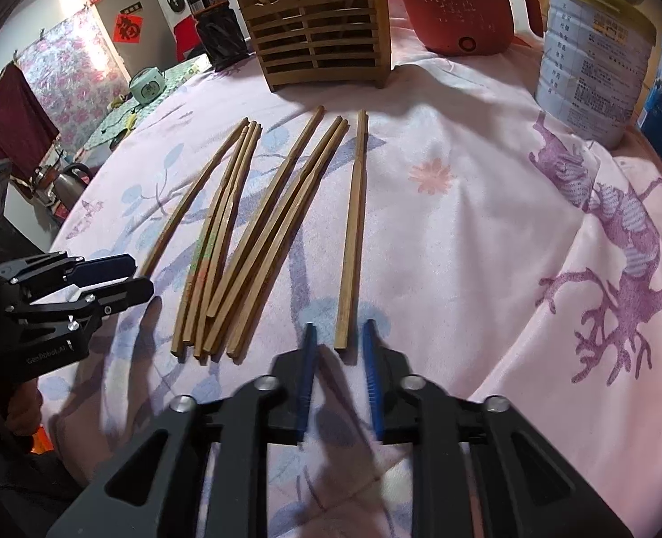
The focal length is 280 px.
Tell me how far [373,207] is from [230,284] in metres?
0.097

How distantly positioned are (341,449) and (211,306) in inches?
4.03

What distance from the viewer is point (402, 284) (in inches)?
5.36

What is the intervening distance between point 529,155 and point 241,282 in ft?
0.749

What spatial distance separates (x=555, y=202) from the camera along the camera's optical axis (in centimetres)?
13.9

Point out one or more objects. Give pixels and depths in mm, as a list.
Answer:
- separate chopstick (352,230): 157 mm
- wooden holder (318,33): 200 mm

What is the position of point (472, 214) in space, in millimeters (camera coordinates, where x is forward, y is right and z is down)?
(147, 84, -32)

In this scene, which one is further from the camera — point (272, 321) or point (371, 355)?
point (272, 321)

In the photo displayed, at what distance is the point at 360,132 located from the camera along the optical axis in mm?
202

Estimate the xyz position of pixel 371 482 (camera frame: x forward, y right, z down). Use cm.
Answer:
(9.3, 1.6, 9.3)

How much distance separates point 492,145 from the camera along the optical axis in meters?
0.173

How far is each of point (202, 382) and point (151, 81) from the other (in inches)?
69.88

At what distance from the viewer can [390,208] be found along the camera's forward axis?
16.0cm

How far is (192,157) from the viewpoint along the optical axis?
0.238 m

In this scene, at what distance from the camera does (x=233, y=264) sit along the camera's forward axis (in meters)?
0.159

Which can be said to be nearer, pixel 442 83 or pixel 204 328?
pixel 204 328

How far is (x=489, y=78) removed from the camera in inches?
8.91

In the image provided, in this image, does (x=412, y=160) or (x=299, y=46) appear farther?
(x=299, y=46)
